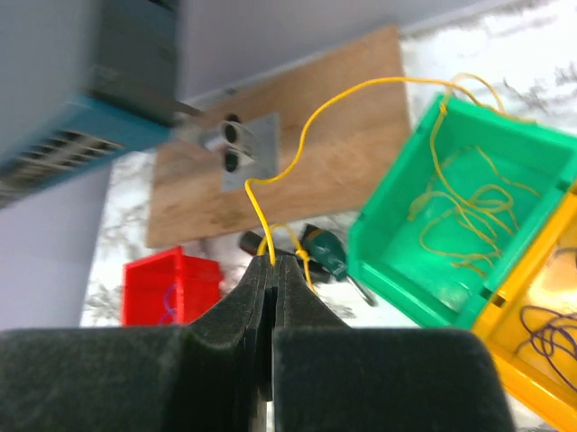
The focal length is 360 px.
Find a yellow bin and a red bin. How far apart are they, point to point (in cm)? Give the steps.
Yellow bin: pixel (542, 281), depth ≈ 28.8 cm
Red bin: pixel (163, 279), depth ≈ 52.0 cm
Difference in the image plane ≈ 39.7 cm
Depth difference = 52.0 - 28.8 = 23.2 cm
Total distance = √(difference in the image plane² + depth difference²) = √(39.7² + 23.2²) = 46.0 cm
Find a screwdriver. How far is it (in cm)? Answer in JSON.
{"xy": [321, 243], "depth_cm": 38.3}
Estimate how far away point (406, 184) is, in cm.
31.9
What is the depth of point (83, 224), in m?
0.730
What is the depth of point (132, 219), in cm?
64.6
